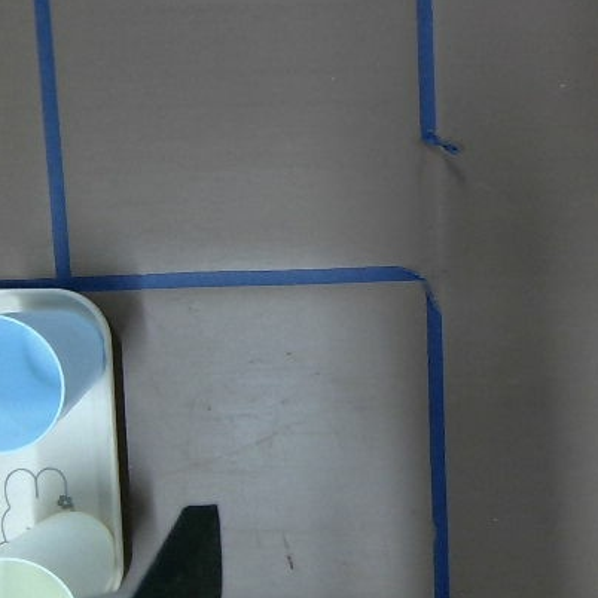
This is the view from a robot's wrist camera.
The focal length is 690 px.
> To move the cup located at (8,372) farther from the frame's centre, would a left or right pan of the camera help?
right
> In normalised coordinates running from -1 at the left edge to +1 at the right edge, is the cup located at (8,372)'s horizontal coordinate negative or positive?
negative
